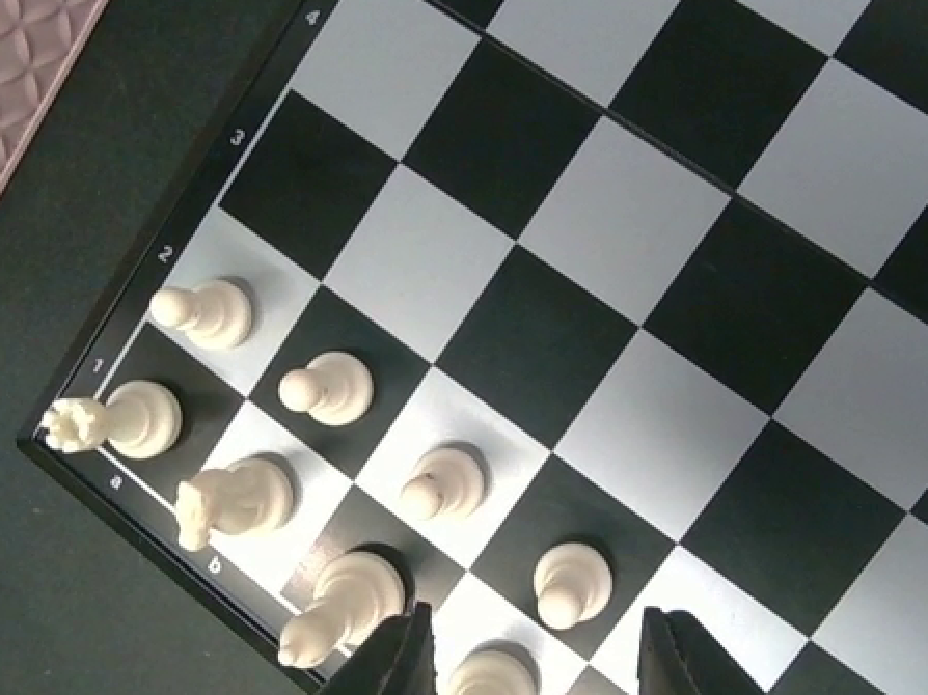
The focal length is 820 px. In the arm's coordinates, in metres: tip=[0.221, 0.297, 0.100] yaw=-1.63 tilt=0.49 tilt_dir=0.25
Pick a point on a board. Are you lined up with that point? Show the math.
Board: at (833, 268)
Spot straight below the gripper: (589, 543)
Error right in the image: about 0.048 m
Error up in the image: about 0.054 m
Image right, in the arm's axes = (cos(yaw), sin(yaw)) = (cos(-1.63), sin(-1.63)) = (-0.059, -0.998)
Image up, in the arm's axes = (-sin(yaw), cos(yaw)) = (0.998, -0.059)
Move = error right * image right + error up * image up = 0.048 * (-0.059, -0.998) + 0.054 * (0.998, -0.059) = (0.051, -0.051) m
Goal = tip + move = (0.221, 0.297) + (0.051, -0.051) = (0.272, 0.246) m
Distance to move = sqrt(0.051^2 + (-0.051)^2) = 0.072 m
Lined up (within 0.02 m)? 0.072 >= 0.02, so no
